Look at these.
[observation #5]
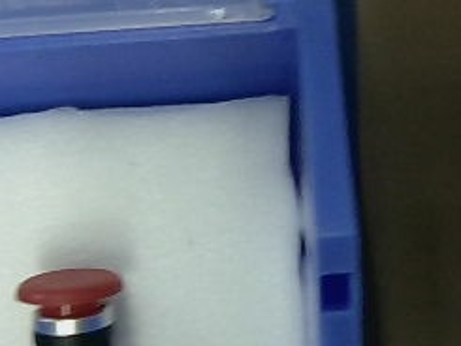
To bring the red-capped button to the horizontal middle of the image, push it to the right.
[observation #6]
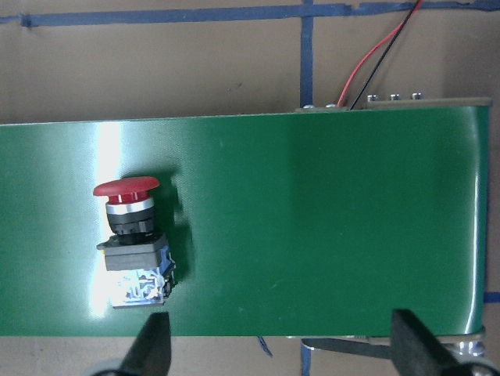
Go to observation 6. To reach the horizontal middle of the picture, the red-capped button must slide right.
